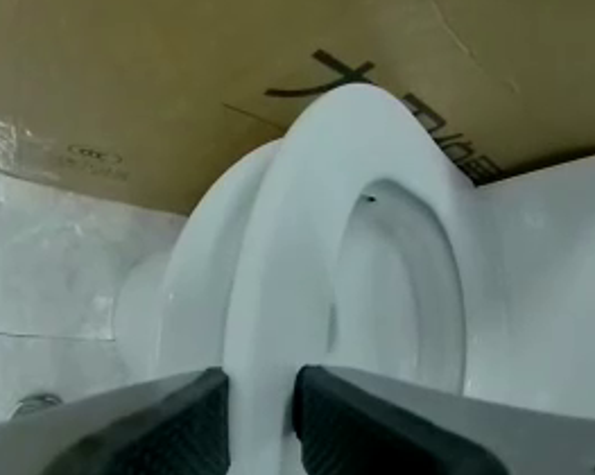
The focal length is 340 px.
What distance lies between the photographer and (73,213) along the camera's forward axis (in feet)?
1.529

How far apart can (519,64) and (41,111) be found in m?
0.406

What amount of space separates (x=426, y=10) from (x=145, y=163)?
33.0 cm

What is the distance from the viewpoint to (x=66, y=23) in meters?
0.162

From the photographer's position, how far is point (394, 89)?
0.252m

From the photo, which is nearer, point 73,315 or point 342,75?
point 342,75

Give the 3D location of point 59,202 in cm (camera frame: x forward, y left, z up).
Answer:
(45.4, 36.6, 4.9)

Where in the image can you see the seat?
(317, 218)

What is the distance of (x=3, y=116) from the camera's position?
255 millimetres

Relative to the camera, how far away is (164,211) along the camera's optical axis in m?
0.558

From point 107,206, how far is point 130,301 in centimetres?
16.1

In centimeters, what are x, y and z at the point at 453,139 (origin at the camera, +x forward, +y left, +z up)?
(33.1, -16.3, 9.9)

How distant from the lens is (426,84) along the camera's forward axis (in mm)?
245

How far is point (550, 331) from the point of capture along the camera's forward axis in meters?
0.363

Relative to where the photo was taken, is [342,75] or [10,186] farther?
[10,186]

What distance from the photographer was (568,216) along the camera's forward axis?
1.171ft

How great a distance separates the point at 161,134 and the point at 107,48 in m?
0.121

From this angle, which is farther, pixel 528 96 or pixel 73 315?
pixel 73 315
